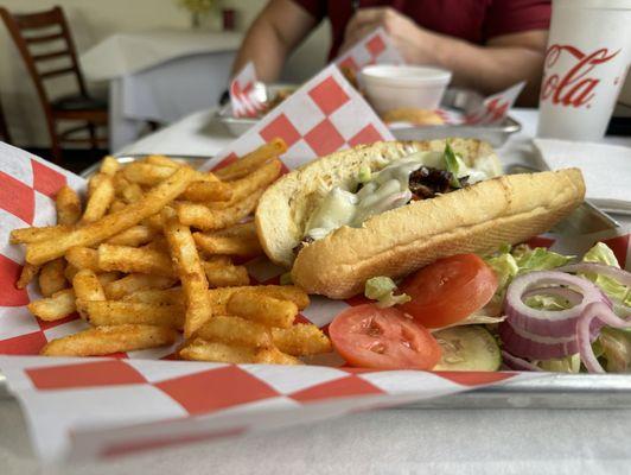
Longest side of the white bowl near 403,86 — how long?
82 millimetres
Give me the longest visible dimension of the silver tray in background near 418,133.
272 millimetres
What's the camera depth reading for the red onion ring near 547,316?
442 millimetres
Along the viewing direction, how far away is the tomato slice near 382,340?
447 millimetres
